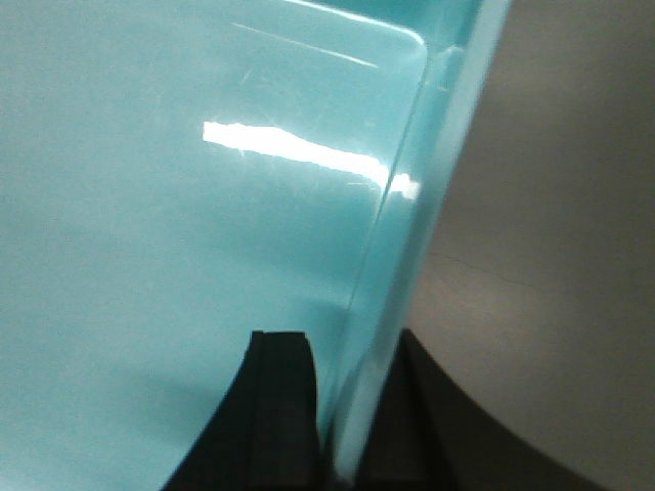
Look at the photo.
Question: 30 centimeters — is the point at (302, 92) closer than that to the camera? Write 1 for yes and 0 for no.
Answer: 1

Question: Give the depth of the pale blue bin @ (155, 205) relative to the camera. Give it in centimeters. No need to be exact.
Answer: Estimated at 18 centimeters.

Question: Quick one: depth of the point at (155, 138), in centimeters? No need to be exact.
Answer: Somewhere near 18 centimeters.

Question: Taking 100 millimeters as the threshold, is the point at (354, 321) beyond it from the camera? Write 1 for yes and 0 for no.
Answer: 1

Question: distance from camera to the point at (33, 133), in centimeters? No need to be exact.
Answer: Somewhere near 19 centimeters.

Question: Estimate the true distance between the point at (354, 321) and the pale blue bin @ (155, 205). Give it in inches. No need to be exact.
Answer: Around 3 inches, point to point.

